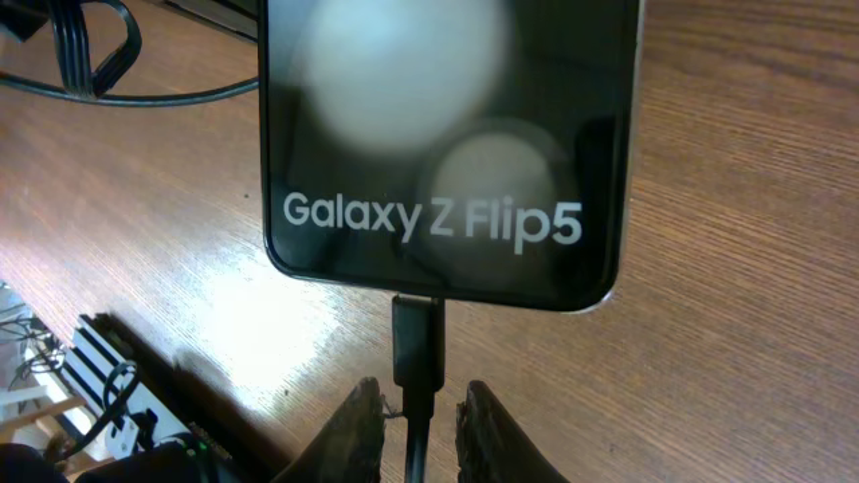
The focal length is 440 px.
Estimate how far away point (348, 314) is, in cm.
28.7
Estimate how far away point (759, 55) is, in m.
0.197
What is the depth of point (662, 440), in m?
0.203
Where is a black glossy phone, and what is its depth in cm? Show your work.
Location: (446, 105)
Edges: (262, 155), (630, 155)
Size in the image = 630 - 262 = 368 px
Real size: about 6.8 cm
Depth = focal length * real size / size in the image = 440 * 6.8 / 368 = 8.1 cm
